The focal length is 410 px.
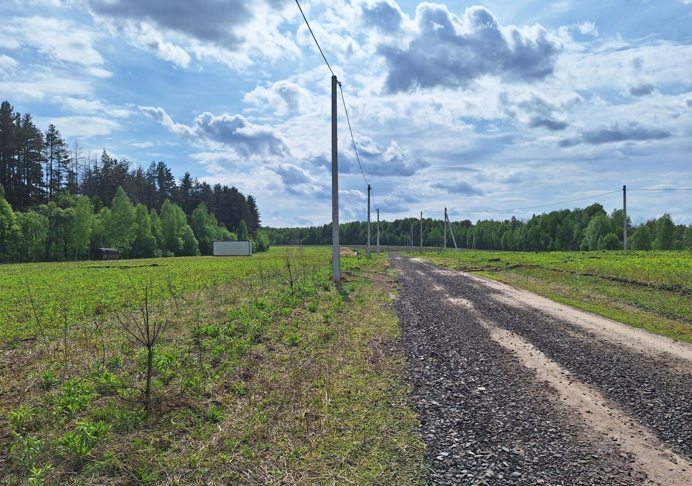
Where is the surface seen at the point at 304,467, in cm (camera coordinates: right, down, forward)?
(-38, 206, 379)

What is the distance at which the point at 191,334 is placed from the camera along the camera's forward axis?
8758 mm

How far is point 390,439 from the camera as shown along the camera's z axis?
4.31 meters

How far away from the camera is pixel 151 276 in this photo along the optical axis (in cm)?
2617

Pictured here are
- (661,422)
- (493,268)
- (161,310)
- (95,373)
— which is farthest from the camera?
(493,268)

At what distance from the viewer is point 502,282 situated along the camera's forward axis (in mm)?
22688

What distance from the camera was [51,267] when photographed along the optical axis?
38.7m

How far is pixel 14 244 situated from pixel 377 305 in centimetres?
6033

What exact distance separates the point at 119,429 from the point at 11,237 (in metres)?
64.3

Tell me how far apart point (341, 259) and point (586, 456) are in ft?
132

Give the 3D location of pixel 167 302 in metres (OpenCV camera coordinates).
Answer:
(-6.13, 2.03, 14.14)

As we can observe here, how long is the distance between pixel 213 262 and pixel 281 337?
133 ft

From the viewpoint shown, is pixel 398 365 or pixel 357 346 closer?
pixel 398 365

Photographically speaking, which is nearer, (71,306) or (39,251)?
(71,306)

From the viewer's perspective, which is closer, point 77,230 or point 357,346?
point 357,346

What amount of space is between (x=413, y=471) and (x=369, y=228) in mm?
43502

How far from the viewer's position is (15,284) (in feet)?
70.4

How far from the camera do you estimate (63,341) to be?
8.49m

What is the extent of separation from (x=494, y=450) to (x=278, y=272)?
61.5 ft

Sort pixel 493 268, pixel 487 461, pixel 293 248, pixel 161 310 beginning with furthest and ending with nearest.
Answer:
1. pixel 293 248
2. pixel 493 268
3. pixel 161 310
4. pixel 487 461

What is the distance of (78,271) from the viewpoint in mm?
31328

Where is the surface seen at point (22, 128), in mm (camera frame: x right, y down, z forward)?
(-51907, -18374, 66250)

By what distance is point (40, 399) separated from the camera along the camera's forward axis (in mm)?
5211
